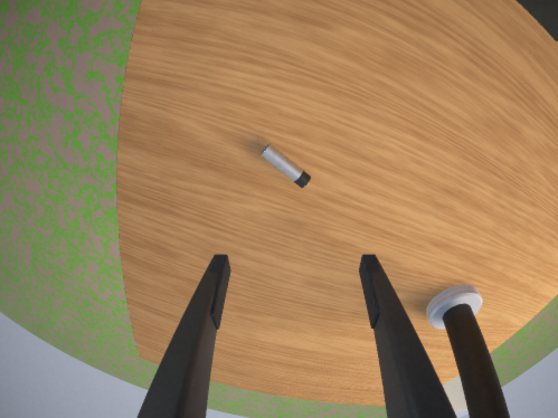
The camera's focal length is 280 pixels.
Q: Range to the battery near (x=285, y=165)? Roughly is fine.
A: 25 cm
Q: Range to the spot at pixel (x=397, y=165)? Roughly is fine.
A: 25 cm
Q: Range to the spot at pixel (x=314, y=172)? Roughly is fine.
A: 27 cm
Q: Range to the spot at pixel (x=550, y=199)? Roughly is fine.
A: 24 cm
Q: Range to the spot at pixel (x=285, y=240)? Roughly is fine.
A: 32 cm
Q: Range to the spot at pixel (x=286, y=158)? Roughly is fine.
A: 25 cm
